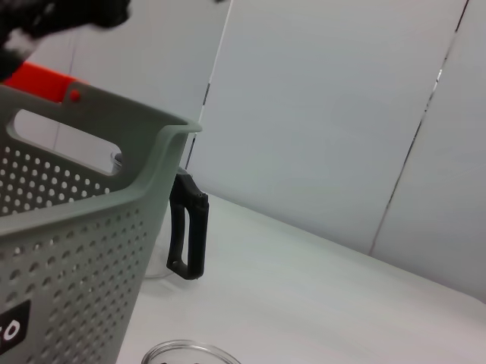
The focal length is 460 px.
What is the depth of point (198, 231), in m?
0.476
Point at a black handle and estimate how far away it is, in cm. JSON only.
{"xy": [186, 196], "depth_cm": 47.4}
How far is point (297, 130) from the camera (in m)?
0.878
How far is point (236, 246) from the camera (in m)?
0.675
